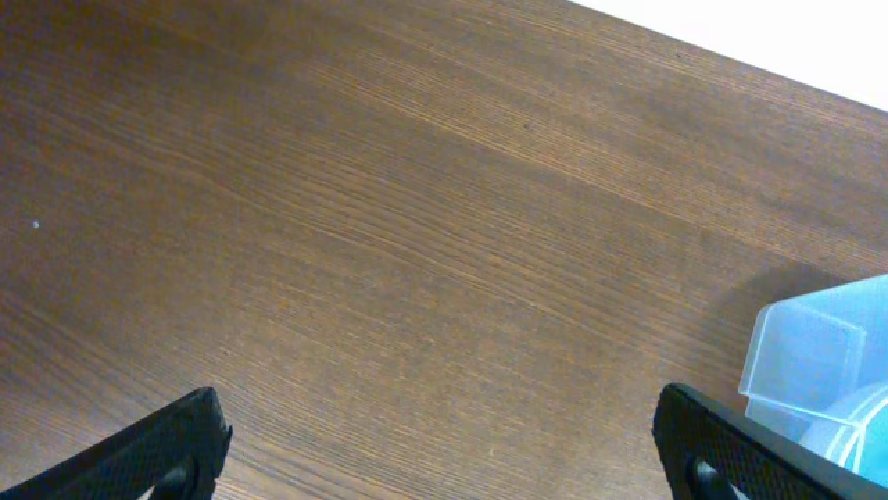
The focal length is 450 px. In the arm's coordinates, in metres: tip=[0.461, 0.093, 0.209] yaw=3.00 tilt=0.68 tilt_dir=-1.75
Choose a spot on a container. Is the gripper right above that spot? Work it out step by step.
Container: pixel (815, 370)
Where the gripper would land: (435, 372)
Offset right in the picture ≈ 0.265 m
Offset up in the picture ≈ 0.001 m
Picture right, in the arm's axes = (cos(yaw), sin(yaw)) = (cos(3.00), sin(3.00)) = (-0.990, 0.141)
Picture up, in the arm's axes = (-sin(yaw), cos(yaw)) = (-0.141, -0.990)
Move = offset right × picture right + offset up × picture up = 0.265 × (-0.990, 0.141) + 0.001 × (-0.141, -0.990) = (-0.262, 0.036) m
Goal = tip + move = (0.461, 0.093) + (-0.262, 0.036) = (0.199, 0.129) m
Distance to move = √((-0.262)² + 0.036²) = 0.264 m
Lined up (within 0.02 m)? 0.264 ≥ 0.02, so no
